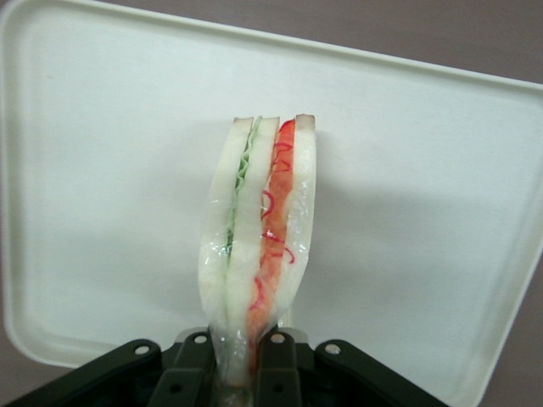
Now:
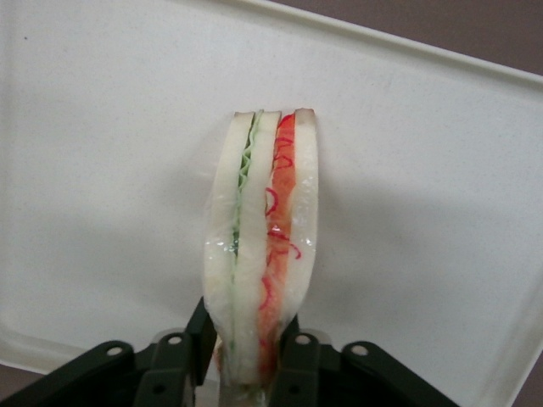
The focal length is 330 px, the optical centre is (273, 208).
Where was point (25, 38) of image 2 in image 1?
[48, 77]
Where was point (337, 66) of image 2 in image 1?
[320, 82]
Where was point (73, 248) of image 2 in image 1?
[98, 256]
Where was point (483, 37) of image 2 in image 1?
[446, 49]
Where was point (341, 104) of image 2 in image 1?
[326, 115]
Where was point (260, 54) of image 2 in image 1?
[253, 76]
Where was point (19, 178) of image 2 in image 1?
[48, 197]
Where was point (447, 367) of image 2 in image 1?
[439, 343]
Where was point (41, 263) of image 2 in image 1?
[71, 271]
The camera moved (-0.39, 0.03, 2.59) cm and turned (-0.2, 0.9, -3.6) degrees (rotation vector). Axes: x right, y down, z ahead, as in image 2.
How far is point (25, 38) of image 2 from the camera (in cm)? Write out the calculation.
Same point in image 1: (48, 77)
Lens distortion: small
With the camera's turn undone = (48, 77) rotated by (0.2, -0.9, 3.6) degrees = (49, 60)
Disparity in x = 49 − 25 = 24 px
Pixels from centre = 49 − 273 = -224 px
Depth = (focal length × move right − pixels from centre × move ahead) ÷ disparity = (330 × (-0.39) − (-224) × 2.59) ÷ 24 = (-128.7 − (-580.16)) ÷ 24 = 451.46 ÷ 24 = 18.8 cm
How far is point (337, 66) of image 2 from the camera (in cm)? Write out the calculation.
Same point in image 1: (320, 82)
Lens distortion: small
With the camera's turn undone = (320, 82) rotated by (0.2, -0.9, 3.6) degrees = (323, 84)
Disparity in y = 84 − 66 = 18 px
Pixels from centre = 84 − 208 = -124 px
Depth = (focal length × move down − pixels from centre × move ahead) ÷ disparity = (330 × 0.03 − (-124) × 2.59) ÷ 18 = (9.9 − (-321.16)) ÷ 18 = 331.06 ÷ 18 = 18.4 cm
